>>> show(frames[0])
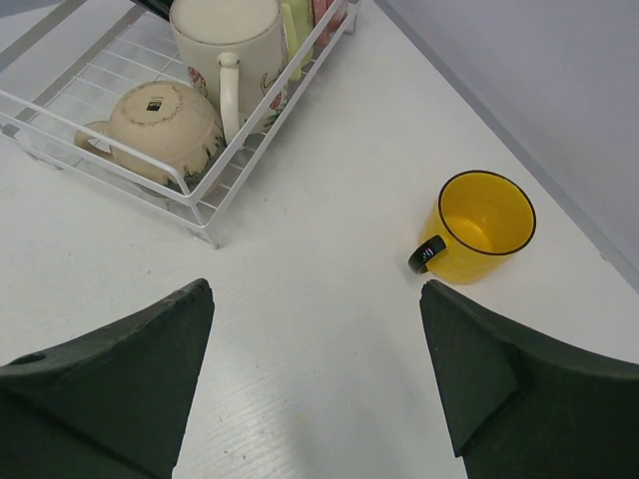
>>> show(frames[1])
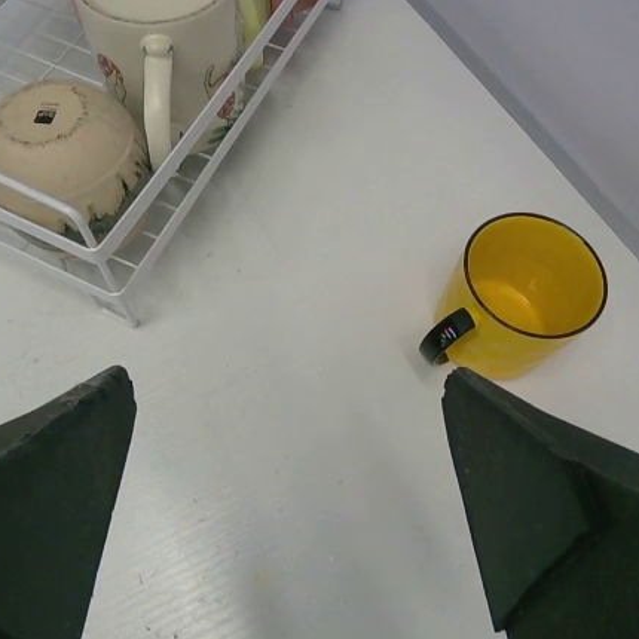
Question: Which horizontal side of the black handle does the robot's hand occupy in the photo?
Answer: left

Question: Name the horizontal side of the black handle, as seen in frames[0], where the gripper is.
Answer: left

